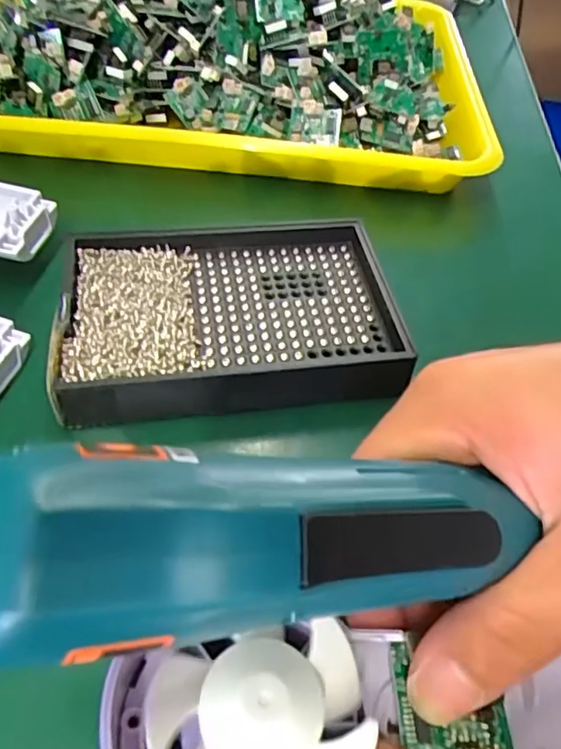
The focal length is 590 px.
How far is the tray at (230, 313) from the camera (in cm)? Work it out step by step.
Edge pixels: (45, 373), (410, 341)
True span ≈ 15.7 cm
Span in pixels = √((410 − 45)² + (373 − 341)²) = 366 px
Distance from the camera = focal length × true span / span in pixels = 590 × 15.7 / 366 = 25.3 cm
